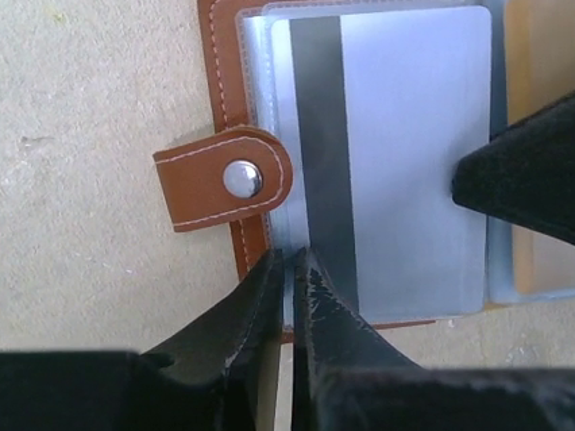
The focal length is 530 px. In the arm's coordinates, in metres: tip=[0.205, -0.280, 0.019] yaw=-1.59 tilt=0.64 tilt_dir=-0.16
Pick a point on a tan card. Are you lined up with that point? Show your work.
Tan card: at (568, 35)
Where the gripper would land, going straight down: (287, 251)
Gap right in the picture ≈ 0.071 m
Gap up in the picture ≈ 0.061 m
Picture right, in the arm's axes = (cos(yaw), sin(yaw)) = (cos(-1.59), sin(-1.59)) = (-0.019, -1.000)
Picture up, in the arm's axes = (-sin(yaw), cos(yaw)) = (1.000, -0.019)
Move = gap right · picture right + gap up · picture up = 0.071 · (-0.019, -1.000) + 0.061 · (1.000, -0.019) = (0.060, -0.072) m
New position = tip + move = (0.205, -0.280) + (0.060, -0.072) = (0.265, -0.352) m
Length of the move = √(0.060² + (-0.072)²) = 0.094 m
Lined up (within 0.02 m)? 0.094 ≥ 0.02, so no
